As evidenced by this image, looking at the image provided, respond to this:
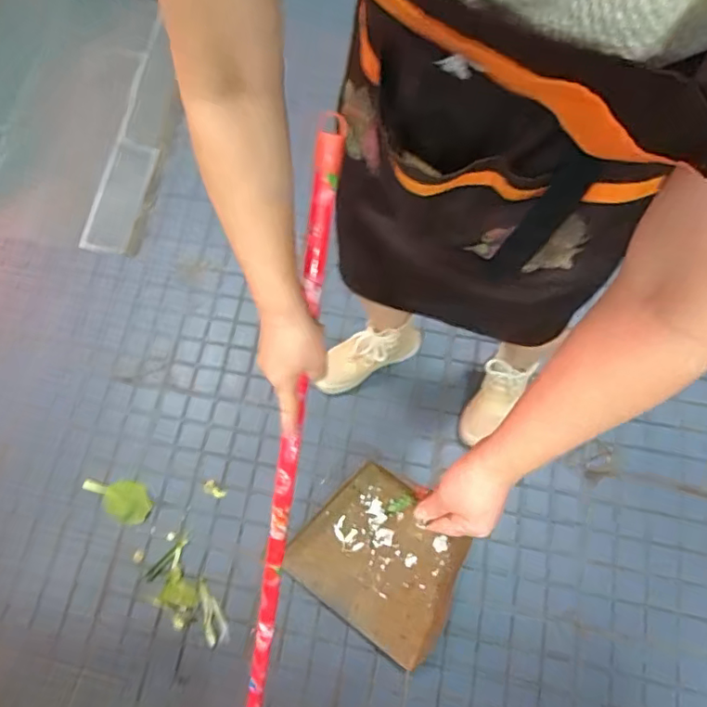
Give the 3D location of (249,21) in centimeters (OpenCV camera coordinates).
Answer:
(-6.1, -18.9, 30.5)

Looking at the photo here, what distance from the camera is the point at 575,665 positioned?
1.054m

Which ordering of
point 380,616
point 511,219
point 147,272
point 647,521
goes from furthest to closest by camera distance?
point 147,272 > point 647,521 > point 380,616 > point 511,219

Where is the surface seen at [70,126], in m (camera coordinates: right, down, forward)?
(-0.797, -0.637, 1.459)

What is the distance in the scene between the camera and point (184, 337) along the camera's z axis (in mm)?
1263

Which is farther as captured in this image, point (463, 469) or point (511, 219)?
point (511, 219)

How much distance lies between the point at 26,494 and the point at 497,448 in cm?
107.8

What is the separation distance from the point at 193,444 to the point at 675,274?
103.8 cm

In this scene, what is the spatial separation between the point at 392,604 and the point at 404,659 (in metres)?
0.095

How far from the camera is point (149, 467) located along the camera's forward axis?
1141 mm

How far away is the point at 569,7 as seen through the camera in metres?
0.233

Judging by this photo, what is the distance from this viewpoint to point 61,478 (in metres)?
1.124

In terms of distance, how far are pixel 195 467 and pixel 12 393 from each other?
47.6 centimetres

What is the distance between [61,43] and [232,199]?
4.942 ft

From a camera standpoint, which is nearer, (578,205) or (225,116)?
(225,116)

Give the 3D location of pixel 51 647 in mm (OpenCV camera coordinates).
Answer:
(-597, 579, 1011)

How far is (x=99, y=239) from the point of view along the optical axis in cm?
131.9

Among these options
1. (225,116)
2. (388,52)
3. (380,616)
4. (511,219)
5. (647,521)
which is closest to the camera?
(225,116)

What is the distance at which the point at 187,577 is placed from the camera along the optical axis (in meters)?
1.064

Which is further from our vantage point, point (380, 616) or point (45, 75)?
point (45, 75)

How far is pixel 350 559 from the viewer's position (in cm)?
109.2

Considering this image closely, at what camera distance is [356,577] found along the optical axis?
1080 mm

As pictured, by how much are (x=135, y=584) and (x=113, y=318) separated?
1.985ft
